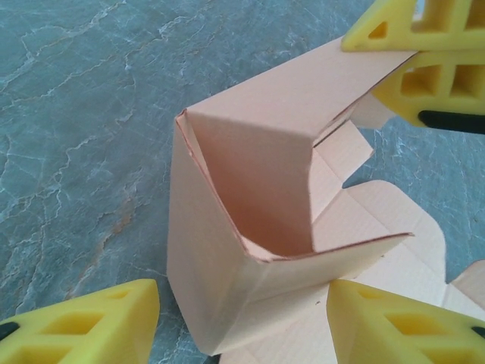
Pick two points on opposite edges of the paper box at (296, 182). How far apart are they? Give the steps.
Real size: about 6.3 cm
Edges: (249, 79), (340, 276)
Size in pixels = sqrt((340 - 249)^2 + (276 - 79)^2) = 217 px
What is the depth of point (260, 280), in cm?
6.7
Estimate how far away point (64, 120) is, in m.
0.17
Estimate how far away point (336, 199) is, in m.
0.22
